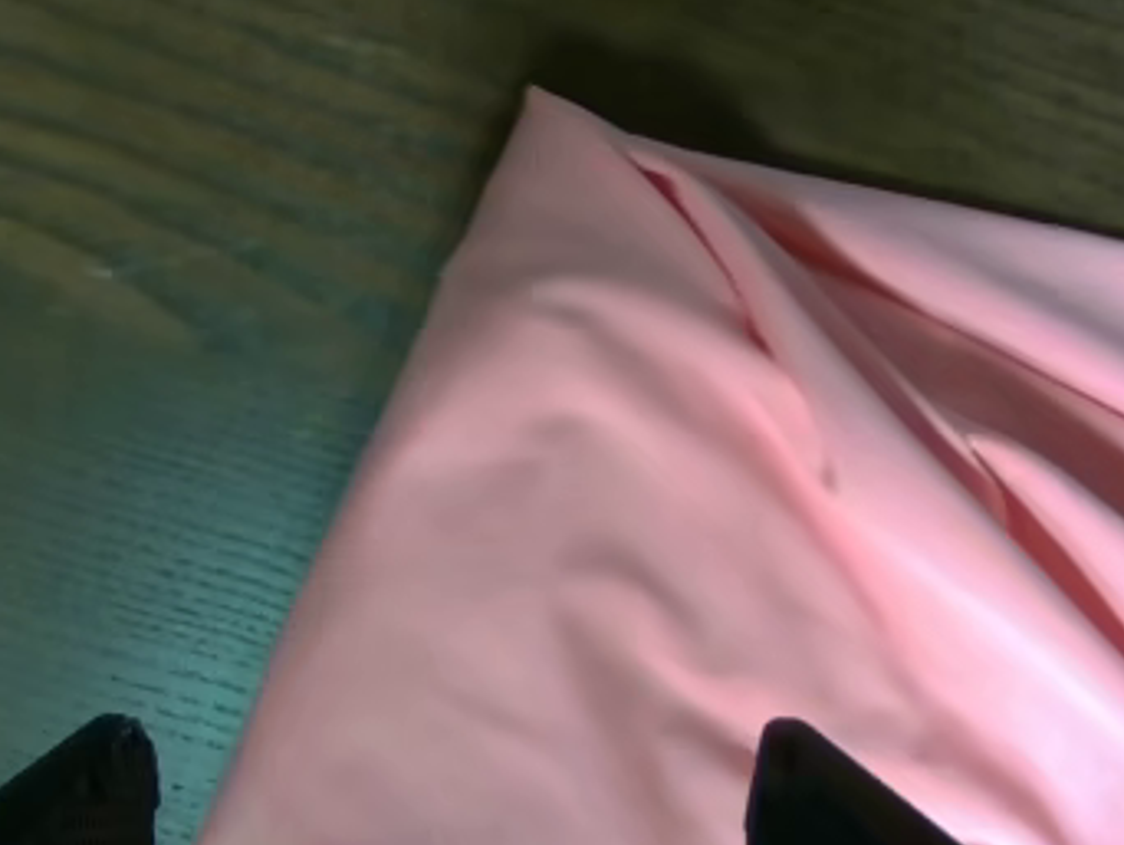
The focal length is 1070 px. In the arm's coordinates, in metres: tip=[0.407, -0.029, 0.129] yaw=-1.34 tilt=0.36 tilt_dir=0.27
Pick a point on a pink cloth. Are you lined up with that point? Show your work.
Pink cloth: at (1089, 514)
Going straight down, the gripper lands at: (442, 521)
Error right in the image ≈ 0.130 m
Error up in the image ≈ 0.000 m
Image right, in the arm's axes = (cos(yaw), sin(yaw)) = (cos(-1.34), sin(-1.34)) = (0.229, -0.973)
Image up, in the arm's axes = (-sin(yaw), cos(yaw)) = (0.973, 0.229)
Move = error right × image right + error up × image up = 0.130 × (0.229, -0.973) + 0.000 × (0.973, 0.229) = (0.030, -0.126) m
New position = tip + move = (0.407, -0.029) + (0.030, -0.126) = (0.437, -0.155) m
Distance to move = √(0.030² + (-0.126)²) = 0.130 m
Lined up (within 0.02 m)? 0.130 ≥ 0.02, so no
